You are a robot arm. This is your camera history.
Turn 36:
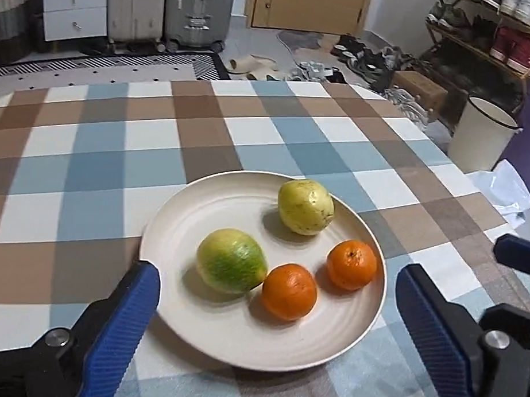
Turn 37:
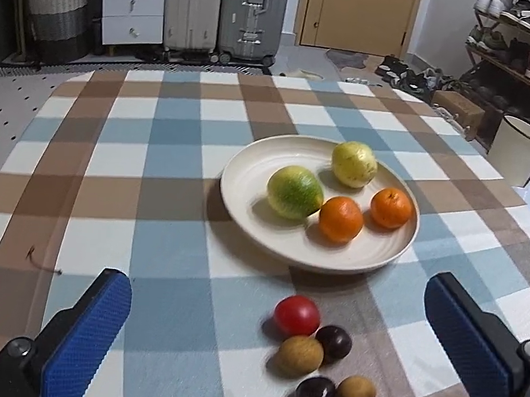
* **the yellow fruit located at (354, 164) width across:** 48 mm.
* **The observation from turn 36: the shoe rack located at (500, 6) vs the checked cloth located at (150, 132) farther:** The shoe rack.
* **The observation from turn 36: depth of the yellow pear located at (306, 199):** 297 mm.
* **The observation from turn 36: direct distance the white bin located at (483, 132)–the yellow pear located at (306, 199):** 1181 mm.
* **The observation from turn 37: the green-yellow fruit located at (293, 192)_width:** 50 mm.
